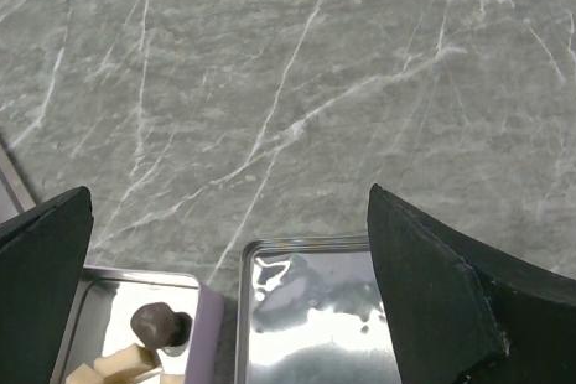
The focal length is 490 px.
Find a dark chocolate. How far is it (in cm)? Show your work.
Position in the image: (161, 328)
Edges: (157, 302), (165, 347)
Size in pixels = √((165 - 157)² + (347 - 302)²) = 46 px
Actual size ≈ 3.0 cm
Distance = focal length × actual size / size in pixels = 490 × 3.0 / 46 = 32.0 cm
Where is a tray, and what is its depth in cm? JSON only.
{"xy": [315, 374], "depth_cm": 30.7}
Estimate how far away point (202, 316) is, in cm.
30.2
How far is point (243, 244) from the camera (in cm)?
36.3
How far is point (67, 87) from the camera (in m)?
0.500
